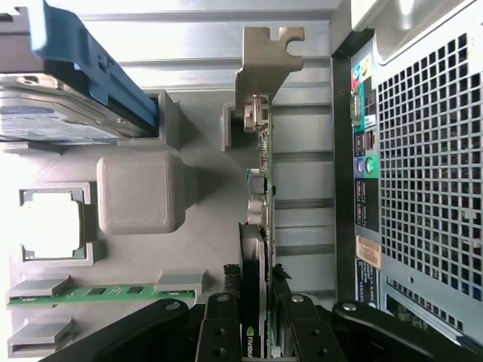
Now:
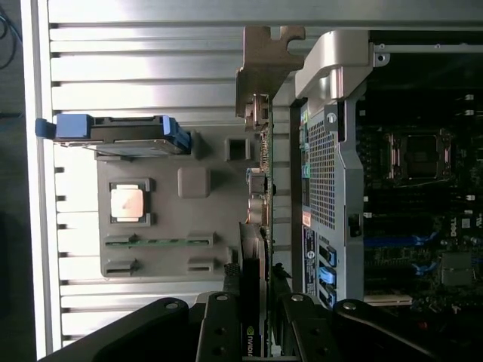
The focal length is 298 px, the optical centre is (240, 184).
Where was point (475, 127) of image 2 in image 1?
out of view
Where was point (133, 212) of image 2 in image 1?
[62, 240]
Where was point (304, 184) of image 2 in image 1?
[362, 189]
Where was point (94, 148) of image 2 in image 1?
out of view
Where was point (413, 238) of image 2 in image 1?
out of view
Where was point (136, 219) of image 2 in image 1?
[68, 254]
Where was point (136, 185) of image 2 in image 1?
[67, 194]
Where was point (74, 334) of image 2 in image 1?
out of view
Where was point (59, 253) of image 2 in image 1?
out of view
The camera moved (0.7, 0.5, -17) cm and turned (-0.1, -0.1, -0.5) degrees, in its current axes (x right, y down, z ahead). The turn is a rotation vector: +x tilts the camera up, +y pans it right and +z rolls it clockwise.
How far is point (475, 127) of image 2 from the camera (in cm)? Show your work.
In image 1: out of view, so can't triangulate
Depth ≈ 41.1 cm
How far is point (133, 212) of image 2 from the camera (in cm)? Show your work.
In image 1: (62, 240)
Lens distortion: small
Corrected for the turn = (62, 240) rotated by (0.1, 0.1, 0.5) degrees = (62, 238)
Disparity in x = 62 - 133 = -71 px
Pixels from centre = 62 - 240 = -178 px
Depth = (focal length * move right - pixels from centre * move ahead) / disparity = (298 * 0.7 - (-178) * (-17)) / (-71) = (208.6 - 3026) / (-71) = -2817.4 / (-71) = 39.7 cm
